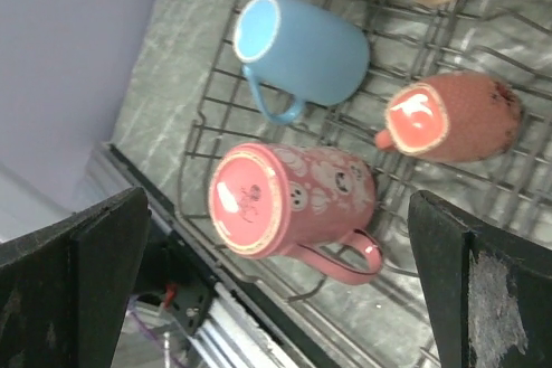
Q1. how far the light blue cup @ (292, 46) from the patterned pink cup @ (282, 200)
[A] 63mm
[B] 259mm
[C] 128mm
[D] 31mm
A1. [C]

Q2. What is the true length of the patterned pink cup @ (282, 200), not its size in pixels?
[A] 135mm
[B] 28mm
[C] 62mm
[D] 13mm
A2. [A]

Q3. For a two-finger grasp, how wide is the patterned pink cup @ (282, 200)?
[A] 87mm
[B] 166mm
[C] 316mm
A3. [A]

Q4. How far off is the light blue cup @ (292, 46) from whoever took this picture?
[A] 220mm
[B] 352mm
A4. [B]

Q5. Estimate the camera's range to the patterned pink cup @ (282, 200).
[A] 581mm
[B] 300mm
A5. [B]

